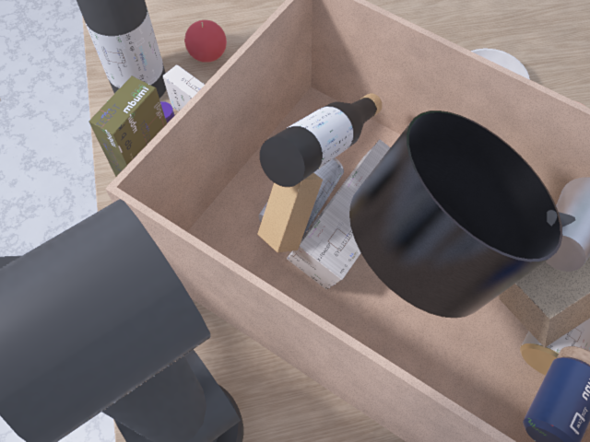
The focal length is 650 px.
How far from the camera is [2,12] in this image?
221.3cm

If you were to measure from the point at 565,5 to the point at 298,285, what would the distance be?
0.708 m

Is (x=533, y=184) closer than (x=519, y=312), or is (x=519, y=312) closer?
(x=533, y=184)

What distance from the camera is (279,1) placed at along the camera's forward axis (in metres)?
1.142

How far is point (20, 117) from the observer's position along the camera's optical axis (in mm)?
2007

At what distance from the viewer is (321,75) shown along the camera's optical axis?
1.007m

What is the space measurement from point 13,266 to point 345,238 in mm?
547

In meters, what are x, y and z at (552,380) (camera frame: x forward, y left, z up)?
(0.709, -0.284, -0.177)

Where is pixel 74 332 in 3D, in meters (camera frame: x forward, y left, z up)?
(0.314, 0.105, -0.053)

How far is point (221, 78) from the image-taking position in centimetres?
78.6

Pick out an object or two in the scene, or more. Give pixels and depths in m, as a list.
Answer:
- box (560,297): 0.722 m
- bottle (315,140): 0.731 m
- pot (478,203): 0.785 m

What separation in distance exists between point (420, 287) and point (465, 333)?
23.7 centimetres

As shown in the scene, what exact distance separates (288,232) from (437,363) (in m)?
0.261

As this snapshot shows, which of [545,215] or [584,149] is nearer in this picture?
[545,215]

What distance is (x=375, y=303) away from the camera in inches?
34.42

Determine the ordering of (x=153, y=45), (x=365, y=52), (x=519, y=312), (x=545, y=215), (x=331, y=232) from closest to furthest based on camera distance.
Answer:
(x=545, y=215), (x=519, y=312), (x=331, y=232), (x=365, y=52), (x=153, y=45)

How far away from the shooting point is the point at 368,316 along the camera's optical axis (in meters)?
0.866

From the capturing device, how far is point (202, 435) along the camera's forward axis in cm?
65.8
